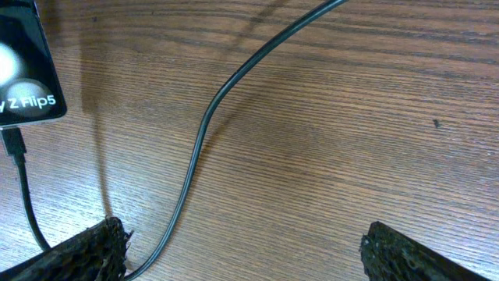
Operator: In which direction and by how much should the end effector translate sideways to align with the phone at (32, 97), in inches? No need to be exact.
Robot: 6 inches left or so.
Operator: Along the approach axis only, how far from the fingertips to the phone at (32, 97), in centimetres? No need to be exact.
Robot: 9 centimetres.
